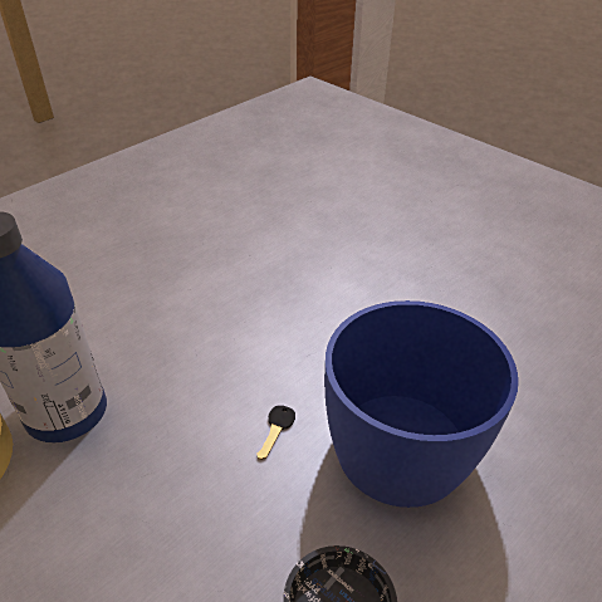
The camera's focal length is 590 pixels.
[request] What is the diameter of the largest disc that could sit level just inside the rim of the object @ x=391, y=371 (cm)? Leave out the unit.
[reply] 10.8
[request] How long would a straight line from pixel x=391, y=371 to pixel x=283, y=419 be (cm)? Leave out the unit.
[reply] 8.8
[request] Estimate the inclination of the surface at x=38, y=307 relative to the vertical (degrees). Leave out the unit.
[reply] 29
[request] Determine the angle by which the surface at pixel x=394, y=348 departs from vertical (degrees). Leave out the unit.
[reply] 6
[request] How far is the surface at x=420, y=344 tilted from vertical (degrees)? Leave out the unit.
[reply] 5
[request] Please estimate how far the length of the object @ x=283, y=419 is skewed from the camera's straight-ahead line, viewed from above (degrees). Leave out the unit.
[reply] 21
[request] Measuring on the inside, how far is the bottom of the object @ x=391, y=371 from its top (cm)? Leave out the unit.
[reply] 8.4
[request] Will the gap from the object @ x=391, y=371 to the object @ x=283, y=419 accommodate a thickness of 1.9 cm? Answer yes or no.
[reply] yes
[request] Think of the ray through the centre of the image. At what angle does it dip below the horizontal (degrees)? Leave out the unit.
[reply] 41
